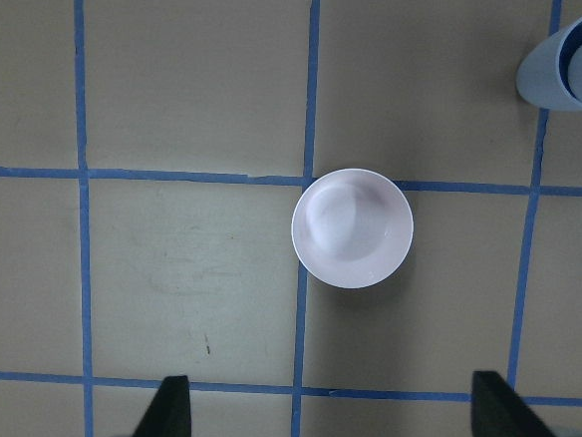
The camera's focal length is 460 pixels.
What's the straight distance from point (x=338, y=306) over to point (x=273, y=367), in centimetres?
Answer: Looks like 10.2 cm.
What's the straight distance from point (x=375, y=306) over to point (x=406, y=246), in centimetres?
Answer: Looks like 8.5 cm.
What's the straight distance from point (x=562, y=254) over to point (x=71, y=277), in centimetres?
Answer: Looks like 53.8 cm.
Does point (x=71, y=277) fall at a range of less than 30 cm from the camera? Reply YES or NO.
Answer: NO
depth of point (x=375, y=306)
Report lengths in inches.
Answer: Around 20.1 in.
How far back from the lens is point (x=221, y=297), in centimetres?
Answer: The depth is 51.2 cm.
